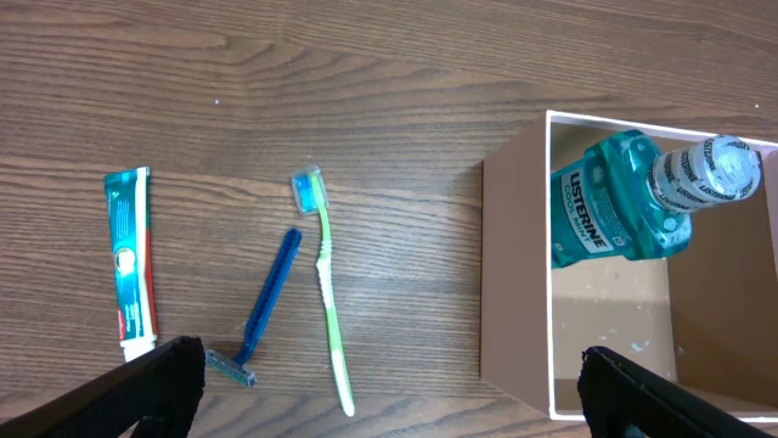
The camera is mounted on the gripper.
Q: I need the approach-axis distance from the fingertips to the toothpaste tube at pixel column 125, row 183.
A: Around 0.197 meters to go.
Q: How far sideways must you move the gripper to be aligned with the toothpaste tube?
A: Just about 0.193 meters to the left.
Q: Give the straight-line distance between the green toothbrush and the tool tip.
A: That's about 0.231 meters.
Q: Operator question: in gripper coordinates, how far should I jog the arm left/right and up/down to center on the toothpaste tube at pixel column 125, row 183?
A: Move 0.193 meters to the left and 0.029 meters down.
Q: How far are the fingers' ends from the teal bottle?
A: It's 0.183 meters.
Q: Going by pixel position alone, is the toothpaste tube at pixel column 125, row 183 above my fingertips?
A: Yes.
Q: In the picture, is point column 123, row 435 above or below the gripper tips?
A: Point column 123, row 435 appears below the gripper tips in the picture.
